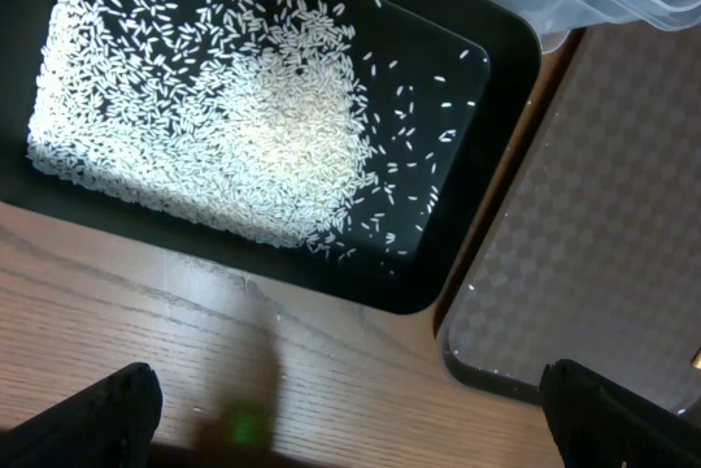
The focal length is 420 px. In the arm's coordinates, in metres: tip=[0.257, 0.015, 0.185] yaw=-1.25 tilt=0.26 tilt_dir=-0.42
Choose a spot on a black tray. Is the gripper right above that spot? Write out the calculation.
Black tray: at (418, 33)
Spot straight below the gripper: (295, 210)
Gap right in the image ≈ 0.078 m
Gap up in the image ≈ 0.111 m
Image right, in the arm's axes = (cos(yaw), sin(yaw)) = (cos(-1.25), sin(-1.25)) = (0.315, -0.949)
Image up, in the arm's axes = (-sin(yaw), cos(yaw)) = (0.949, 0.315)
Move = gap right × image right + gap up × image up = 0.078 × (0.315, -0.949) + 0.111 × (0.949, 0.315) = (0.130, -0.039) m
New position = tip + move = (0.257, 0.015) + (0.130, -0.039) = (0.387, -0.024) m
Distance to move = √(0.130² + (-0.039)²) = 0.136 m
Lined up (within 0.02 m)? 0.136 ≥ 0.02, so no
